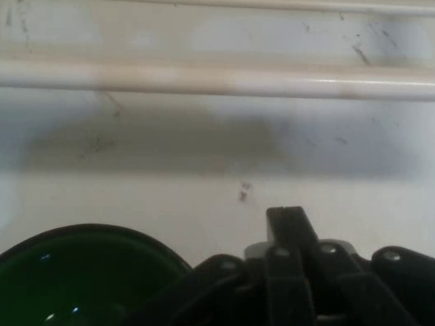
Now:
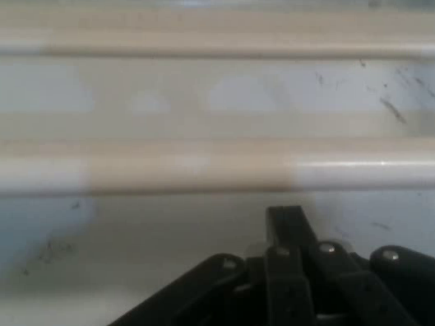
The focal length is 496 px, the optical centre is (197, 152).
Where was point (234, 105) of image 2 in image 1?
[238, 46]
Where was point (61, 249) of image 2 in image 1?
[106, 144]
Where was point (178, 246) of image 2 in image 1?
[191, 147]
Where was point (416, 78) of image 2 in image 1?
[383, 31]
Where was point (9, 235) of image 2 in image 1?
[69, 132]
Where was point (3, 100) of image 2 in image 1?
[61, 34]
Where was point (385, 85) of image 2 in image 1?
[357, 35]
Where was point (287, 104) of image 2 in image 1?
[279, 46]
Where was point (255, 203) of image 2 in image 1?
[248, 120]
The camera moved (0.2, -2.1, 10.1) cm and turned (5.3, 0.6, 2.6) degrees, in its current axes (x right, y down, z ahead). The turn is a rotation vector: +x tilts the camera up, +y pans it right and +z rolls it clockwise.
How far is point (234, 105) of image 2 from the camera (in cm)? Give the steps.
In image 1: (238, 46)
Lens distortion: small
Without the rotation = (238, 46) rotated by (-5.3, -0.6, -2.6) degrees = (228, 92)
Shift in y = 92 - 105 = -13 px
Pixels from centre = 92 - 152 = -60 px
Depth = (focal length * move down - pixels from centre * move ahead) / shift = (496 * (-2.1) - (-60) * 10.1) / (-13) = (-1041.6 - (-606)) / (-13) = -435.6 / (-13) = 33.5 cm
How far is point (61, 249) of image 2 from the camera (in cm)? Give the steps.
In image 1: (106, 144)
Lens distortion: small
Without the rotation = (106, 144) rotated by (-5.3, -0.6, -2.6) degrees = (101, 194)
Shift in y = 194 - 249 = -55 px
Pixels from centre = 194 - 152 = 42 px
Depth = (focal length * move down - pixels from centre * move ahead) / shift = (496 * (-2.1) - 42 * 10.1) / (-55) = (-1041.6 - 424.2) / (-55) = -1465.8 / (-55) = 26.7 cm
